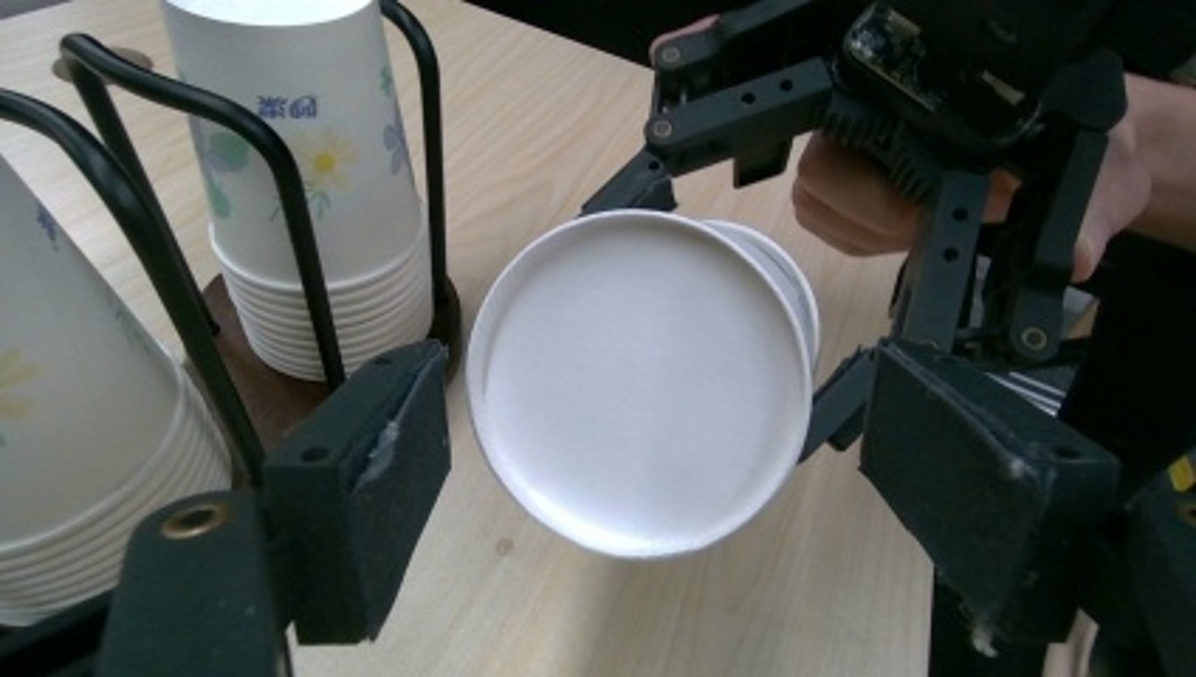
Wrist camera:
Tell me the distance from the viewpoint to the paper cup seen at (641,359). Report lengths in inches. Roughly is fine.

Roughly 4 inches

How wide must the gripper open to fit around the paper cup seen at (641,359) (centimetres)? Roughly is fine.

Roughly 5 centimetres

